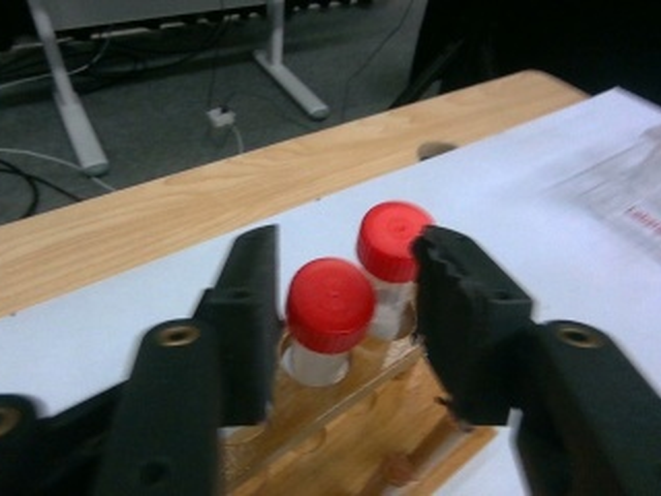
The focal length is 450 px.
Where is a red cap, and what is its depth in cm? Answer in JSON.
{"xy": [331, 300], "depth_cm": 10.1}
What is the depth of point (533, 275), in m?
0.292
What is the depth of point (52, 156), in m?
1.298
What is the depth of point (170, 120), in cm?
146.3
